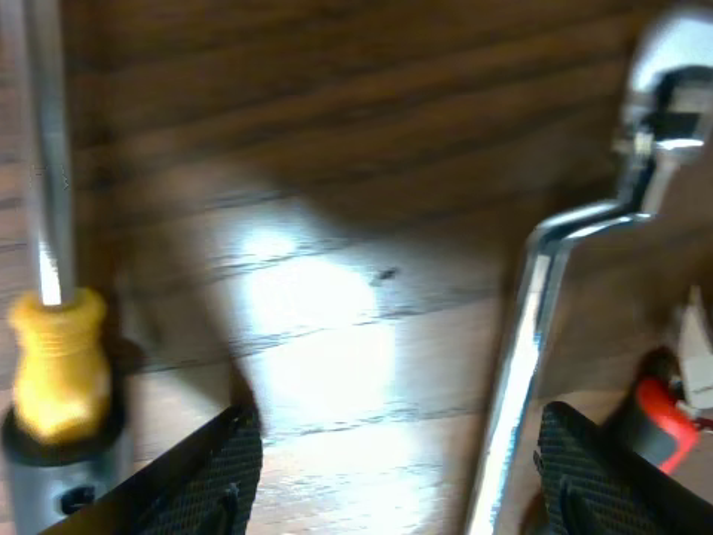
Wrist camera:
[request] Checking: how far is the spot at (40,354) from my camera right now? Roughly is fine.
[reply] 3 in
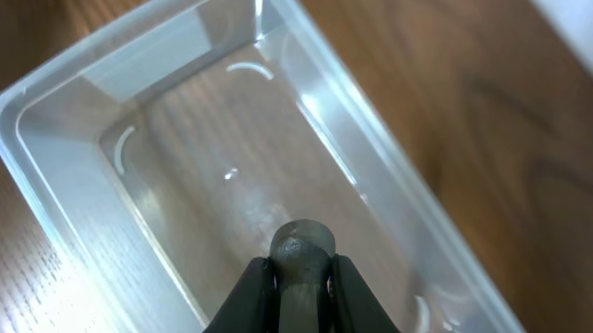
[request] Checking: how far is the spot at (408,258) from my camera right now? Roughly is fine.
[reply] 12 in
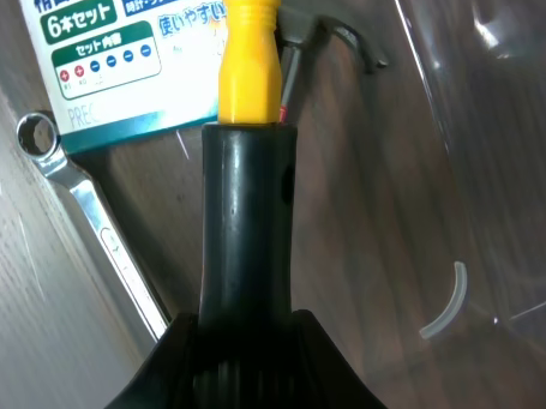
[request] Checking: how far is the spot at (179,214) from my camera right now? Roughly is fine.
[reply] 6 in
